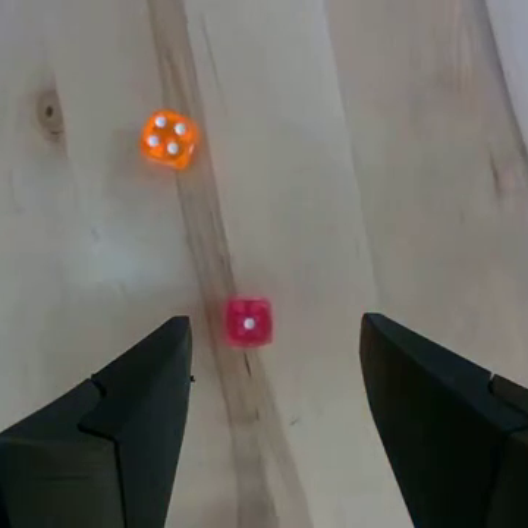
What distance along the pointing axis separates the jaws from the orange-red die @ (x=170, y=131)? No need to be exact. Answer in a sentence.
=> Only counting the approach direction, the orange-red die @ (x=170, y=131) is forward of the fingertip plane by 5 centimetres.
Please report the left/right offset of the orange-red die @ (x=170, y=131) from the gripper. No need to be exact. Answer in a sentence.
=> Measured sideways from the fingers, the position of the orange-red die @ (x=170, y=131) is 3 centimetres to the left.
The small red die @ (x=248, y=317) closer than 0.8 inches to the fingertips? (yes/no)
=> no
